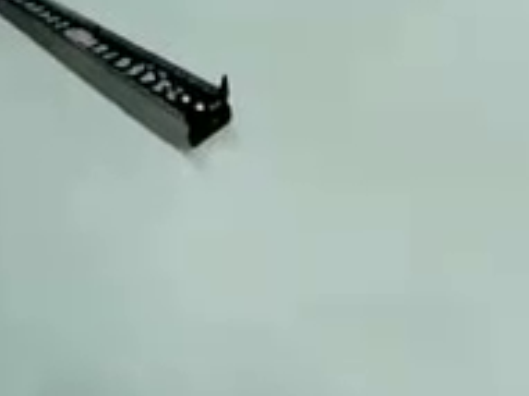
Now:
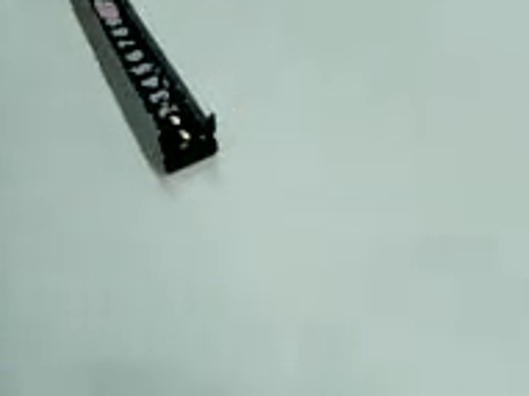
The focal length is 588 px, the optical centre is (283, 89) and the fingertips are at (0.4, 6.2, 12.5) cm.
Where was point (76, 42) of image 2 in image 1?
[51, 70]
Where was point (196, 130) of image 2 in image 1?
[210, 101]
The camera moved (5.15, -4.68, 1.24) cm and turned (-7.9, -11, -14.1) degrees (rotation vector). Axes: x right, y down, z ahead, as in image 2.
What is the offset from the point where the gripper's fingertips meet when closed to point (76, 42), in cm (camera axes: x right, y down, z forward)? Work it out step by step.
Match in image 1: (51, 70)
Lens distortion: large, but it has little effect on this depth
Corrected for the turn = (51, 70) rotated by (7.9, 11, 14.1) degrees = (190, -49)
Parallax in x = 190 - 76 = 114 px
Pixels from centre = 190 - 283 = -93 px
Depth = (focal length * move right - pixels from centre * move ahead) / parallax = (588 * 5.15 - (-93) * 1.24) / 114 = (3028.2 - (-115.32)) / 114 = 3143.52 / 114 = 27.6 cm
Right of the camera ~ -10.1 cm
Down from the camera ~ -2.3 cm
Offset = (right, down, depth) - fingertips = (-10.1, -2.3, 27.6) - (0.4, 6.2, 12.5) = (-10.5, -8.5, 15.1) cm
If I closed now, would that point be between the fingertips? no
